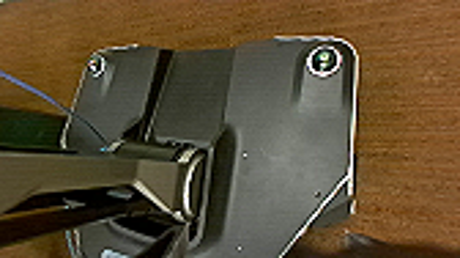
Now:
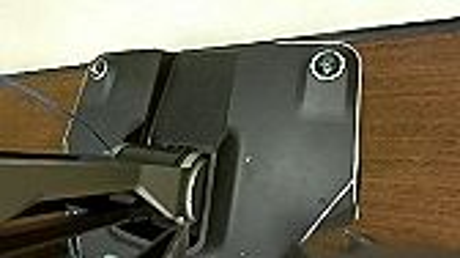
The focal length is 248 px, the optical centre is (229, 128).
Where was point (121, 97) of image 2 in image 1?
[119, 94]
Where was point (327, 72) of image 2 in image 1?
[324, 68]
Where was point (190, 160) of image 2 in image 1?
[187, 155]
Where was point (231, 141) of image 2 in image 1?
[228, 136]
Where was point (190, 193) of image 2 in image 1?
[187, 188]
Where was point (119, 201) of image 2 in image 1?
[116, 196]
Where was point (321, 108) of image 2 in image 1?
[318, 104]
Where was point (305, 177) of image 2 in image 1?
[301, 171]
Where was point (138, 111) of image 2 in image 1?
[135, 108]
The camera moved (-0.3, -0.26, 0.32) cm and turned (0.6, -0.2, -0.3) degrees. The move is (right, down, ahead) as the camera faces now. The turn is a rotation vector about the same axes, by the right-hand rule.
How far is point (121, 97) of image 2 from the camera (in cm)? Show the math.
Match in image 1: (119, 94)
Lens distortion: small
Corrected for the turn = (119, 94) rotated by (-0.6, 0.2, 0.3) degrees = (120, 96)
Parallax in x = 120 - 121 = -1 px, too small to triangulate
Estimated depth ≈ 58.5 cm
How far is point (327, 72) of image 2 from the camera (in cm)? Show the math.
Match in image 1: (324, 68)
Lens distortion: small
Corrected for the turn = (324, 68) rotated by (-0.6, 0.2, 0.3) degrees = (325, 71)
Parallax in x = 325 - 327 = -2 px, too small to triangulate
Estimated depth ≈ 43.1 cm
